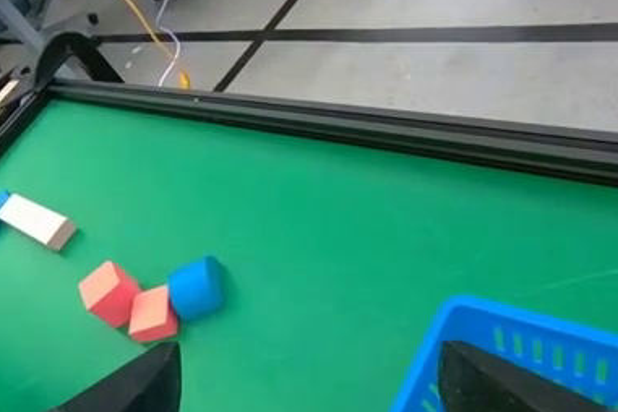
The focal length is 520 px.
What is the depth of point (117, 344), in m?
0.364
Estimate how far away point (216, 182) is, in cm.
41.0
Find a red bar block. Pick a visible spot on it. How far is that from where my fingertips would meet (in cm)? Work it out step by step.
Where the fingertips would meet: at (307, 362), depth ≈ 10.9 cm
Red bar block: at (109, 287), depth ≈ 35.1 cm
Ahead = object depth − fingertip depth = 35.1 − 10.9 = 24.2 cm
Right of the fingertips ≈ -11.0 cm
Down from the fingertips ≈ -0.9 cm
Straight-line distance = √(ahead² + right² + down²) = √(24.2² + (-11.0)² + (-0.9)²) = 26.6 cm
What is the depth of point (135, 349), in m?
0.353
